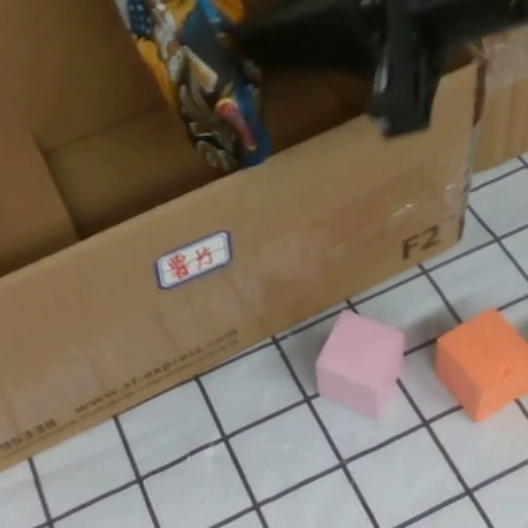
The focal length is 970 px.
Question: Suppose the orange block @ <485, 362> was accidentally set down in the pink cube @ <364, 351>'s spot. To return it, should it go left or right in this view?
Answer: right

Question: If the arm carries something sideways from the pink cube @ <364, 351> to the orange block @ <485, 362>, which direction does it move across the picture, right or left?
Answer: right

